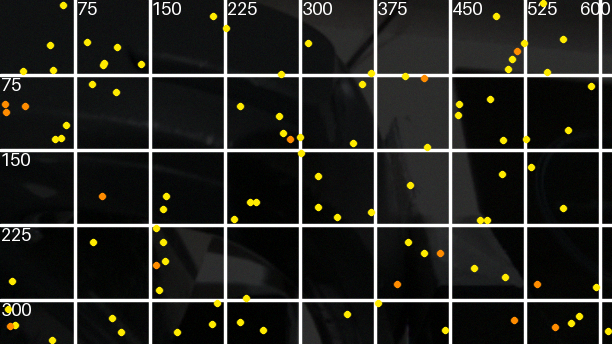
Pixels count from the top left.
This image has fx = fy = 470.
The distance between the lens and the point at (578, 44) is 56.4 cm.
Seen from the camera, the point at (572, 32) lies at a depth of 55.5 cm.
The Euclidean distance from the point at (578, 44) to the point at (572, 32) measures 2.0 cm.
